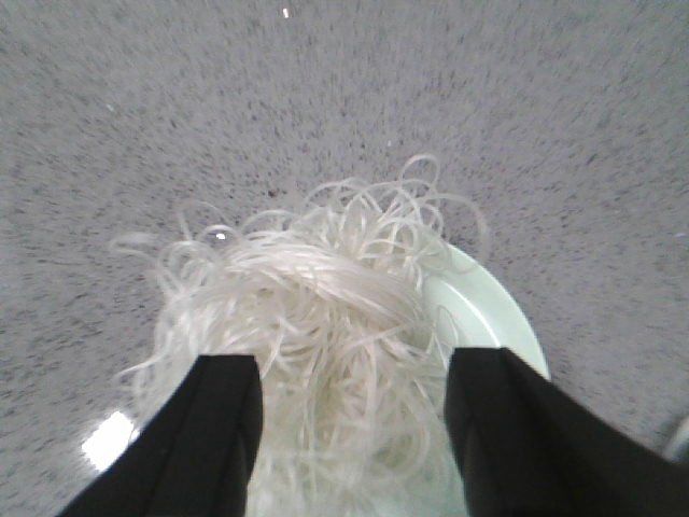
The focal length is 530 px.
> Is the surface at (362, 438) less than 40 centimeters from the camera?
Yes
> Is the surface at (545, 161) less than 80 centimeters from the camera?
Yes
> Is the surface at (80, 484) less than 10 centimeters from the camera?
No
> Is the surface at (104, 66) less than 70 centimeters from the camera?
Yes
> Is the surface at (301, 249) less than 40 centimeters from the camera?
Yes
